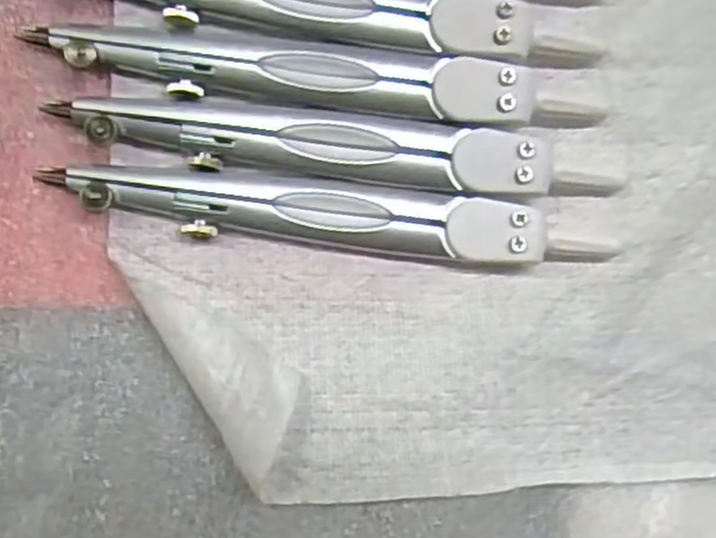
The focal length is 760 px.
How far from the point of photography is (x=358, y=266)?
0.590 ft

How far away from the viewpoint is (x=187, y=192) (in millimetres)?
171

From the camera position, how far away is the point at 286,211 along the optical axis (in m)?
0.173

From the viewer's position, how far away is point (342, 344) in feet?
0.569

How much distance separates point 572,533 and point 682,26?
0.126 m

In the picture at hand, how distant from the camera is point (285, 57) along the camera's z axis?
17.2cm

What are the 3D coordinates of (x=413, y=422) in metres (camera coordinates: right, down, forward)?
(0.013, 0.035, 0.172)

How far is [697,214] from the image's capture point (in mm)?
192

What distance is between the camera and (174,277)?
171 mm

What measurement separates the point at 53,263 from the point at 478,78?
0.342 ft

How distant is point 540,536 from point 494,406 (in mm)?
33

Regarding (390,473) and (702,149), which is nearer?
(390,473)

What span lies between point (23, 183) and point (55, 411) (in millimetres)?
51

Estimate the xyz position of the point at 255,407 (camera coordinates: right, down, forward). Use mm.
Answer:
(-22, 29, 160)

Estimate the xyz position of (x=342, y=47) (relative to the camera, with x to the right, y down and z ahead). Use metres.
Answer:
(-0.004, -0.051, 0.175)

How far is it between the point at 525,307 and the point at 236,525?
8.3 cm

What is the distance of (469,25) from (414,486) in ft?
0.345

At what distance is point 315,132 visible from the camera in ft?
0.573

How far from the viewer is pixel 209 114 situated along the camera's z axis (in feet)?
0.566
